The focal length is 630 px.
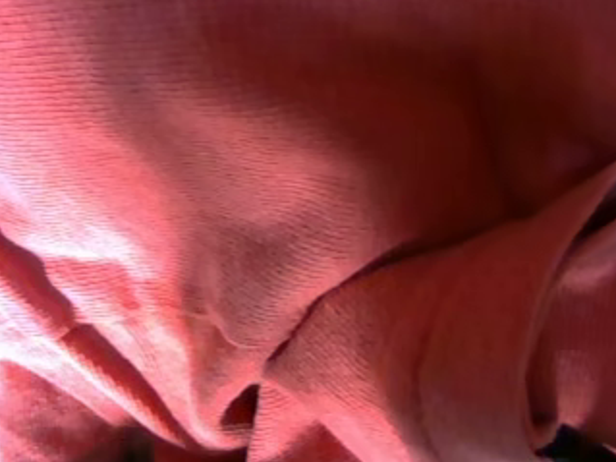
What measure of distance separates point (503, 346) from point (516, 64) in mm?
32

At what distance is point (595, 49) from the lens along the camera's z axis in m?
0.067

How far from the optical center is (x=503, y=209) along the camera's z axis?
0.080 m

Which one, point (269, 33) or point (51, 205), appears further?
point (51, 205)

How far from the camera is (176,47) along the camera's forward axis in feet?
0.234

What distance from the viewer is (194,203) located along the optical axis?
86mm

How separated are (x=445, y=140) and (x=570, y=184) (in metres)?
0.017

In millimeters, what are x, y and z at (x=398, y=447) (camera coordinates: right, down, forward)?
(12, 28, 82)

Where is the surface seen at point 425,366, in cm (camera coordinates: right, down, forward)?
(1.5, 1.7, 7.7)

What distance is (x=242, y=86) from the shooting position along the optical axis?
7.3 cm

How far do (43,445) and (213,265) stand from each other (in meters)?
0.063

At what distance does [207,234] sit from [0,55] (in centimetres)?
3.3

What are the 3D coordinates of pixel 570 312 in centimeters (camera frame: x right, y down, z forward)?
(3.5, 1.1, 8.1)

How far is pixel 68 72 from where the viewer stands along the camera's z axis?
0.075 metres

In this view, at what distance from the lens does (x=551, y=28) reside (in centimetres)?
6.7

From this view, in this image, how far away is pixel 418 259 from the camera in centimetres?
8.2

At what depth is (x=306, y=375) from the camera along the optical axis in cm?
8.9

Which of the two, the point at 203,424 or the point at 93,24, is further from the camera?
the point at 203,424

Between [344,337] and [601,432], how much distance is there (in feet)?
0.123

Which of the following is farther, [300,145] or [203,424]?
[203,424]

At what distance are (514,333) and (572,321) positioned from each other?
1.5 cm
